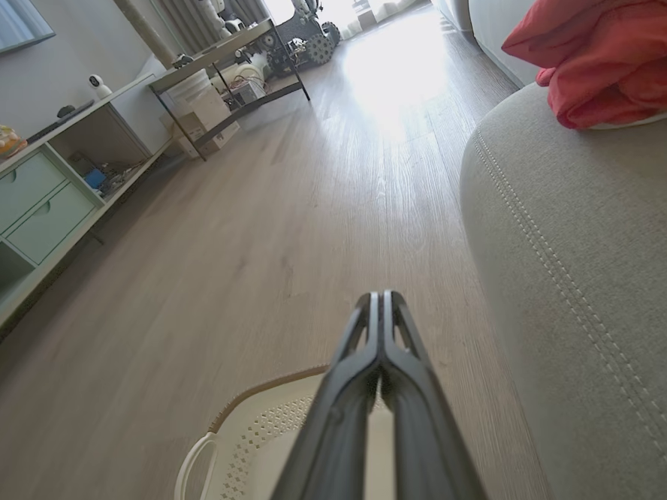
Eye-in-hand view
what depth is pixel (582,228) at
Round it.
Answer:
~22 cm.
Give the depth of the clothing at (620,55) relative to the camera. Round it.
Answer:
~20 cm.
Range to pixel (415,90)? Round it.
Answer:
~160 cm.
